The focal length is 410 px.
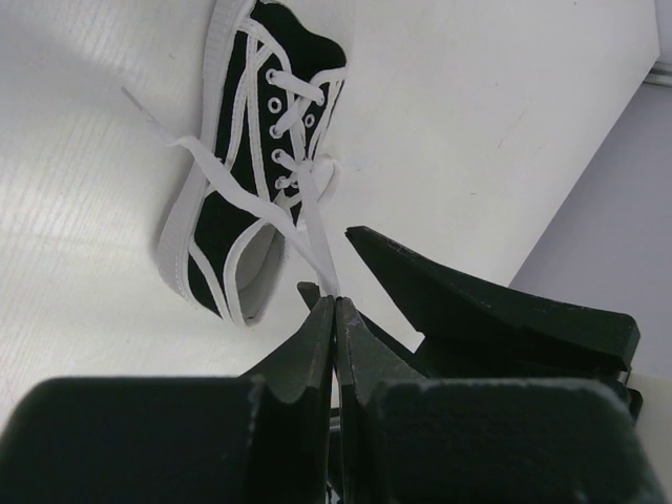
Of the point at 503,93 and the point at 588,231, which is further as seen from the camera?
the point at 588,231

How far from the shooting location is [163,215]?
0.950ft

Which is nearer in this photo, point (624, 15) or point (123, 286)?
point (123, 286)

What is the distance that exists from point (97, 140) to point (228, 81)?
0.086 m

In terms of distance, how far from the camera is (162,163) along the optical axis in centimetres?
27.1

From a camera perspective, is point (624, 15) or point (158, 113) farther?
point (624, 15)

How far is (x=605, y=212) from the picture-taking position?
0.710m

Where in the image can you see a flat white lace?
(315,226)

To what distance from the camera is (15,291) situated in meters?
0.255

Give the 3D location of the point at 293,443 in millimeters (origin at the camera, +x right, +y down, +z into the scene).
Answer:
(-6, 23, 50)

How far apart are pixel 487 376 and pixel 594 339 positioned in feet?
0.165

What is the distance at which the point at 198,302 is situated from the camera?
279 millimetres

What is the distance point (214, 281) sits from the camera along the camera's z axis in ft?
0.841

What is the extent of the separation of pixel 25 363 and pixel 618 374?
34.9cm

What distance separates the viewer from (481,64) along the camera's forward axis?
1.350 feet

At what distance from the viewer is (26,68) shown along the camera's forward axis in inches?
8.18

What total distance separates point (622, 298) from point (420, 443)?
2.621 ft

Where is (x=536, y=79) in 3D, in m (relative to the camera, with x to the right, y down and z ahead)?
(0.233, -0.211, 0.481)
